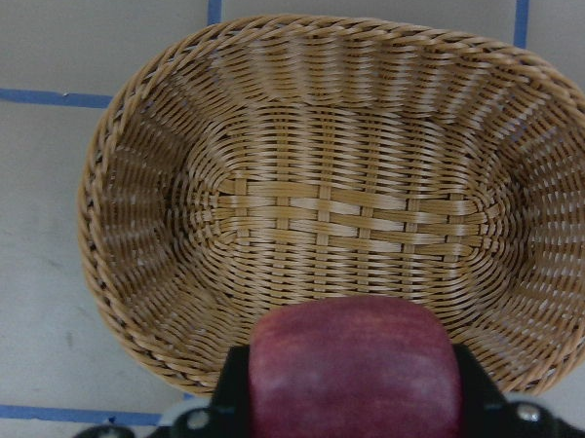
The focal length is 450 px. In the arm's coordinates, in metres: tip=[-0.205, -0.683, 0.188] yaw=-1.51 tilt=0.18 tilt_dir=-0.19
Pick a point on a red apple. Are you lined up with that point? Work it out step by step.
Red apple: pixel (353, 380)
Spot straight below the gripper: (347, 367)
Error right in the picture ≈ -0.001 m
Error up in the picture ≈ 0.004 m
Picture right, in the arm's axes = (cos(yaw), sin(yaw)) = (cos(-1.51), sin(-1.51)) = (0.061, -0.998)
Picture up, in the arm's axes = (-sin(yaw), cos(yaw)) = (0.998, 0.061)
Move = error right × picture right + error up × picture up = -0.001 × (0.061, -0.998) + 0.004 × (0.998, 0.061) = (0.004, 0.001) m
Goal = tip + move = (-0.205, -0.683) + (0.004, 0.001) = (-0.201, -0.682) m
Distance to move = √(0.004² + 0.001²) = 0.004 m
Lined up (within 0.02 m)? 0.004 < 0.02, so yes
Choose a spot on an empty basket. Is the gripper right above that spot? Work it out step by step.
Empty basket: pixel (351, 205)
Spot straight below the gripper: (347, 367)
Error right in the picture ≈ 0.024 m
Error up in the picture ≈ 0.068 m
Picture right, in the arm's axes = (cos(yaw), sin(yaw)) = (cos(-1.51), sin(-1.51)) = (0.061, -0.998)
Picture up, in the arm's axes = (-sin(yaw), cos(yaw)) = (0.998, 0.061)
Move = error right × picture right + error up × picture up = 0.024 × (0.061, -0.998) + 0.068 × (0.998, 0.061) = (0.069, -0.020) m
Goal = tip + move = (-0.205, -0.683) + (0.069, -0.020) = (-0.136, -0.703) m
Distance to move = √(0.069² + (-0.020)²) = 0.072 m
Lined up (within 0.02 m)? 0.072 ≥ 0.02, so no
